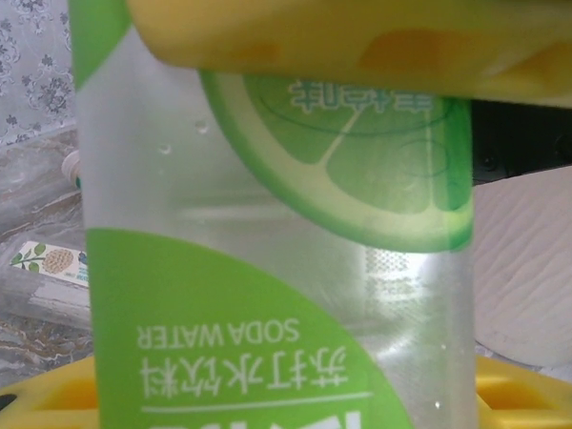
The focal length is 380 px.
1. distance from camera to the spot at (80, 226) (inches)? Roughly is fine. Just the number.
16
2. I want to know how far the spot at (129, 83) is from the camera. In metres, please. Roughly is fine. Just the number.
0.05
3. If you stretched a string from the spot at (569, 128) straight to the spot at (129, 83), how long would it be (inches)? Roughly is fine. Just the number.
4
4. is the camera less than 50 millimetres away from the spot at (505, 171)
No
